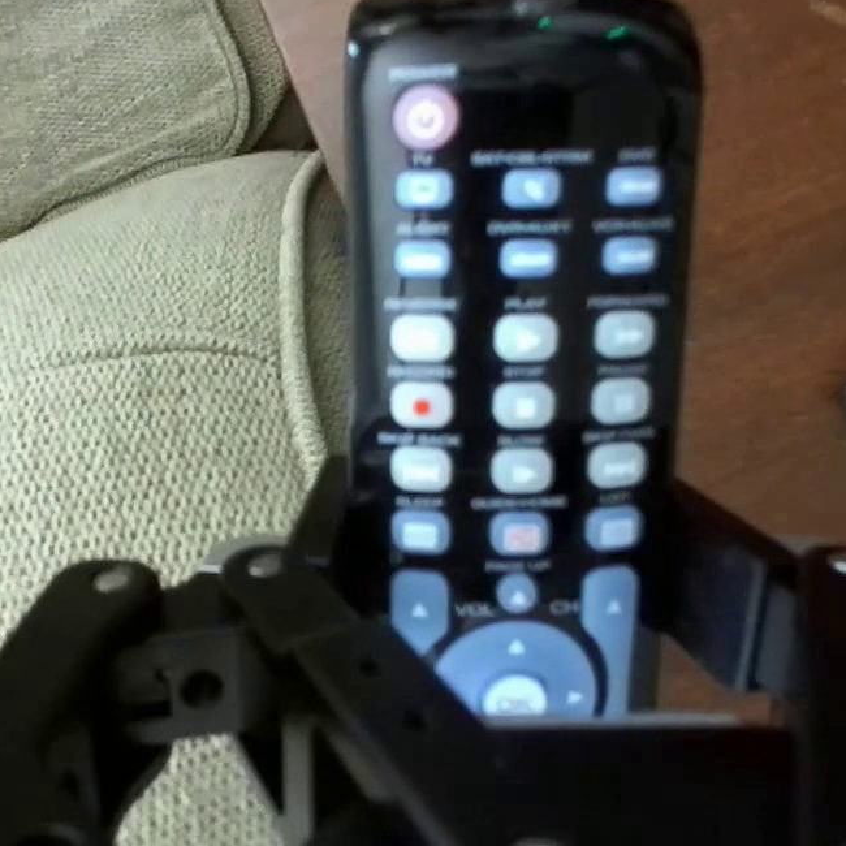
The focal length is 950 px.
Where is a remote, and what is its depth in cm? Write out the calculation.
Pixel: (525, 326)
Opposite edges: (354, 357), (680, 357)
Span in the image = 680 − 354 = 326 px
Physical span ≈ 4.6 cm
Depth = focal length × physical span ÷ span in the image = 950 × 4.6 ÷ 326 = 13.4 cm
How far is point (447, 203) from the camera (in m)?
0.13
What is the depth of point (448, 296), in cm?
13.3
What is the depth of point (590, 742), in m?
0.09
